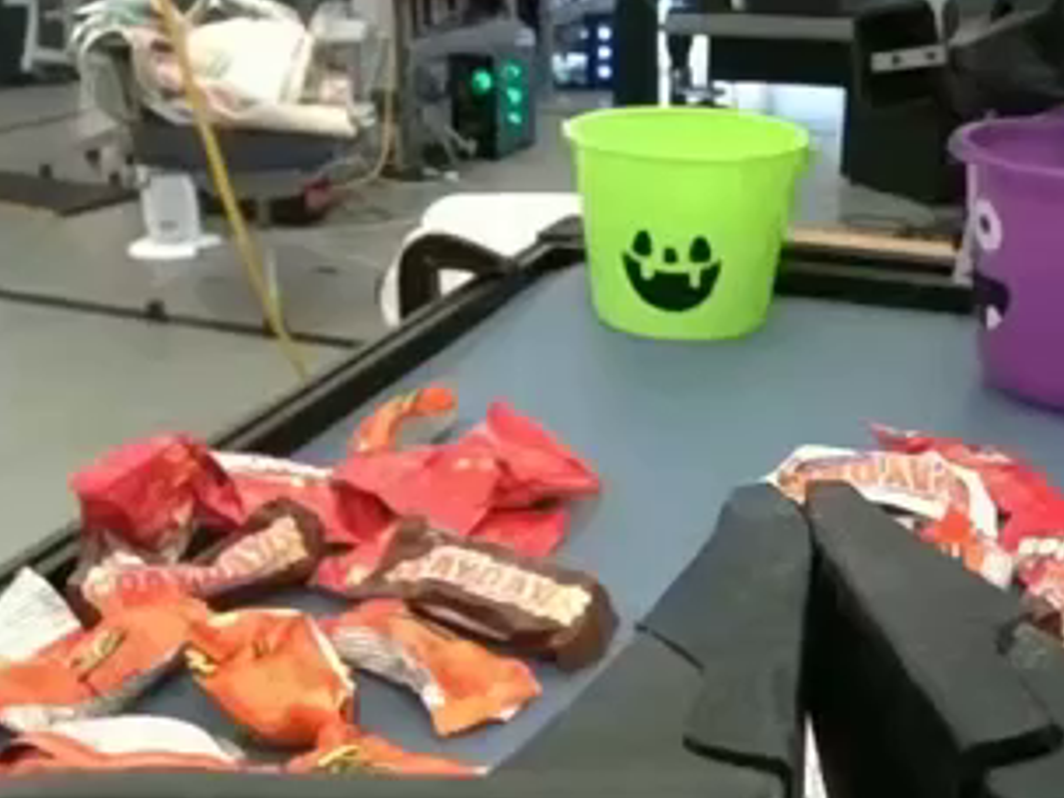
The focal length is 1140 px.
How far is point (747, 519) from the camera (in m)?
0.095
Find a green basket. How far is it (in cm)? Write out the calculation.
Location: (687, 169)
Edges: (586, 224), (789, 224)
Span in the image = 789 - 586 = 203 px
Actual span ~ 11.8 cm
Depth = focal length * actual span / span in the image = 1140 * 11.8 / 203 = 66.3 cm
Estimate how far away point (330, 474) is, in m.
0.476
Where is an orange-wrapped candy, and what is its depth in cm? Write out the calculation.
Location: (257, 656)
Edges: (220, 710), (321, 634)
Span in the image = sqrt((321 - 220)**2 + (710 - 634)**2) = 126 px
Actual span ~ 3.6 cm
Depth = focal length * actual span / span in the image = 1140 * 3.6 / 126 = 32.6 cm
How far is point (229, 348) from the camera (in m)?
2.965
